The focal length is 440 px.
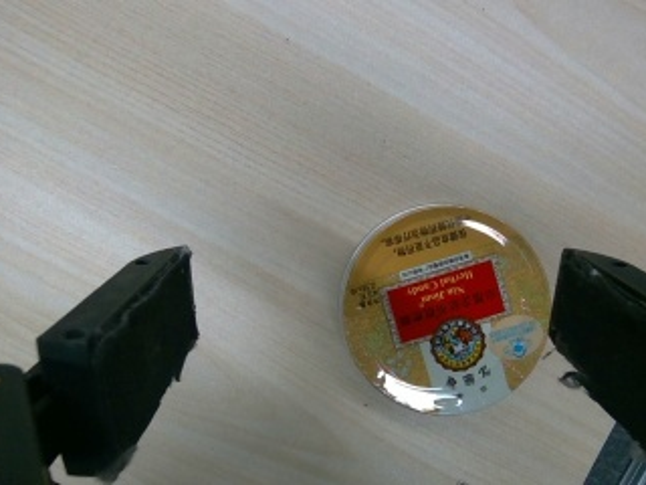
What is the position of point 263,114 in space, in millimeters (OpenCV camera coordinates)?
(-22, -48, 165)

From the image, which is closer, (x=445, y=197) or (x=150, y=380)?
(x=150, y=380)

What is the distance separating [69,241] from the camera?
0.166 m

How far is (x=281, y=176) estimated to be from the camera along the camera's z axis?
0.166 meters

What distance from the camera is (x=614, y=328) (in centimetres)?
7.6

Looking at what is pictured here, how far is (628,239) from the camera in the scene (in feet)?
0.549

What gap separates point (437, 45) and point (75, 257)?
158mm

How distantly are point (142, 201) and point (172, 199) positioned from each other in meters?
0.011

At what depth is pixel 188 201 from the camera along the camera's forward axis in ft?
0.544

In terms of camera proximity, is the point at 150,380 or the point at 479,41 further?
the point at 479,41

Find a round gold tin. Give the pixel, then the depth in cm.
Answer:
(449, 308), 14.5 cm

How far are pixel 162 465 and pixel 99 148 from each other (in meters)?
0.122

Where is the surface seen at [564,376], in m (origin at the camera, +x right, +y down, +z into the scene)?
(0.094, 0.052, 0.168)

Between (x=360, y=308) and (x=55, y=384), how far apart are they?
9.5cm

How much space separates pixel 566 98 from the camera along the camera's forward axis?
0.544 ft

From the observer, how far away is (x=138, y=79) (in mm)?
165

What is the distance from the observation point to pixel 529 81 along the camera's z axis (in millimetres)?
166

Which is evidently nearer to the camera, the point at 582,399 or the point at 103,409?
the point at 103,409
